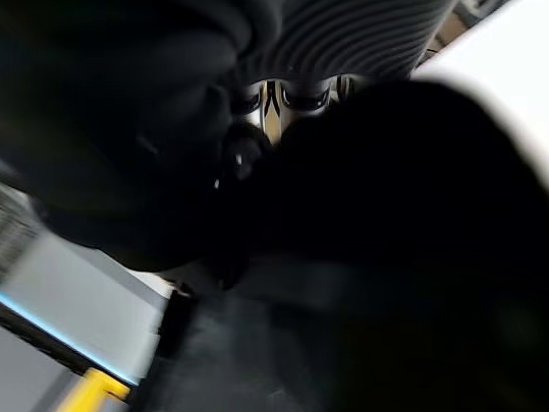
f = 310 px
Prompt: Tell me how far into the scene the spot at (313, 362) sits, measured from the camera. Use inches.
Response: 3.4 inches.

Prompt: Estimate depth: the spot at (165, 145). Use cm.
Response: 5.9 centimeters.

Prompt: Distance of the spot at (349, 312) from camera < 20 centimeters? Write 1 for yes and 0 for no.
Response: 1

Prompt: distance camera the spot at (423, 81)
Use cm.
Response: 8.7 centimeters.

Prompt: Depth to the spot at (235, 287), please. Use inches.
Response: 4.1 inches.

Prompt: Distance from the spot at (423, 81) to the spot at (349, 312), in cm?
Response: 6.9 centimeters.

